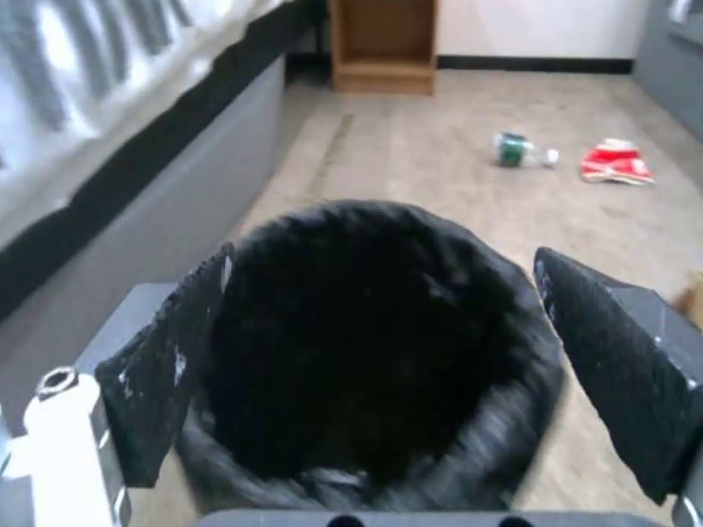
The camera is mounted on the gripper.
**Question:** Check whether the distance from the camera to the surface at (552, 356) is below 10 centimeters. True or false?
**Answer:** False.

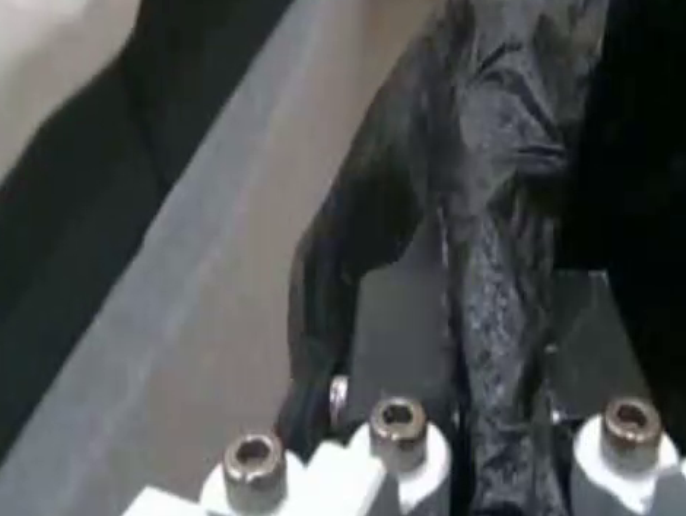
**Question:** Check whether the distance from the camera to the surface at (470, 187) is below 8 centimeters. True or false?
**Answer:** False.

